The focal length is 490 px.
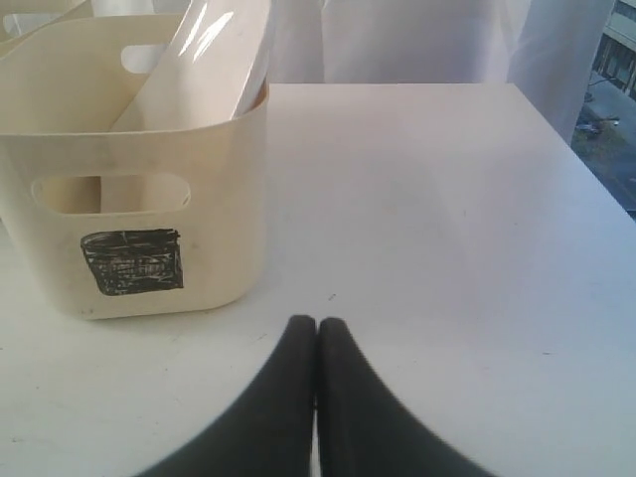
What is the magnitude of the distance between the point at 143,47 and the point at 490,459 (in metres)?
0.456

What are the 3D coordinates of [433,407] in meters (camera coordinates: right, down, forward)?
(0.066, 0.108, 0.279)

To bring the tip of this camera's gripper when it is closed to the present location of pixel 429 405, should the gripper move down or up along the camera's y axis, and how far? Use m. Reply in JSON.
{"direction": "down", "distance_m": 0.076}

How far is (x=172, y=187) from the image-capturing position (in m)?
0.340

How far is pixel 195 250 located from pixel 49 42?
0.784ft

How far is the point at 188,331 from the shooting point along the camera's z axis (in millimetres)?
331

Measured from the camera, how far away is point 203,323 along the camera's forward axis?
1.105 feet

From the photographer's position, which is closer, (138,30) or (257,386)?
(257,386)

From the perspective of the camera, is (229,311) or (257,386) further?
(229,311)

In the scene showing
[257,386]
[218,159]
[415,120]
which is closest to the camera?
[257,386]

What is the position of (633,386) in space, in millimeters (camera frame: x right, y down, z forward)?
(184, 98, 287)

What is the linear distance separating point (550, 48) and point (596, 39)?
65 millimetres

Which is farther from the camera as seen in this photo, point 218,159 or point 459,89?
point 459,89

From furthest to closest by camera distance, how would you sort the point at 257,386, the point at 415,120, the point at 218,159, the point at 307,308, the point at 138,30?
1. the point at 415,120
2. the point at 138,30
3. the point at 307,308
4. the point at 218,159
5. the point at 257,386

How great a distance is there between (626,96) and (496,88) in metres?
2.291

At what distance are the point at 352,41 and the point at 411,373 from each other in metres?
0.554

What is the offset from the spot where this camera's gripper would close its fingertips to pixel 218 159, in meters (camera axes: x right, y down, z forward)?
(-0.054, -0.063, 0.149)

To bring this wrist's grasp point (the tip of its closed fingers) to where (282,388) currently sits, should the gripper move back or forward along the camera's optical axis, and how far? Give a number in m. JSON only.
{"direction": "back", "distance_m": 0.038}

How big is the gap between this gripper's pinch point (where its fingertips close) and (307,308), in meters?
0.228

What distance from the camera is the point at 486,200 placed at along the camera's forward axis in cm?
45.3

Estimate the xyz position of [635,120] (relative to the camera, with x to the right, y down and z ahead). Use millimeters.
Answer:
(1490, -449, 2313)

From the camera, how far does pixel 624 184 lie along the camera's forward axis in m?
1.873

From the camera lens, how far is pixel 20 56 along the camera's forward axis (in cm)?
37.2

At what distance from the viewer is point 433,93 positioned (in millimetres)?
674

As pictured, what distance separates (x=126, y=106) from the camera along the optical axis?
0.502m

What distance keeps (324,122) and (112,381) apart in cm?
39.8

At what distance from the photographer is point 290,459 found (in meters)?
0.062
